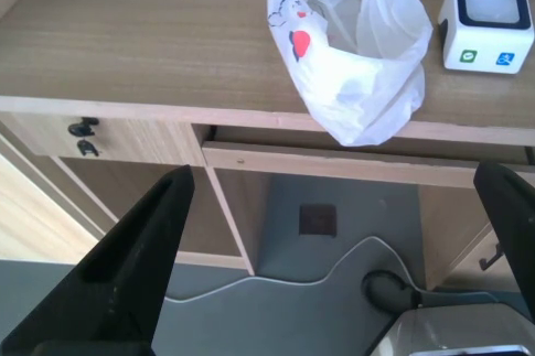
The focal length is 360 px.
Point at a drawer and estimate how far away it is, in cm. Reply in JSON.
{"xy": [128, 140], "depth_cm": 54.8}
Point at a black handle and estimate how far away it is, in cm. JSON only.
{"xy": [487, 262], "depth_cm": 77.8}
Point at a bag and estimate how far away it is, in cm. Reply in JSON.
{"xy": [351, 30], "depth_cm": 48.9}
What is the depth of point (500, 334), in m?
0.765
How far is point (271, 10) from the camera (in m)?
0.391
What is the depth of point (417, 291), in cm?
103.6
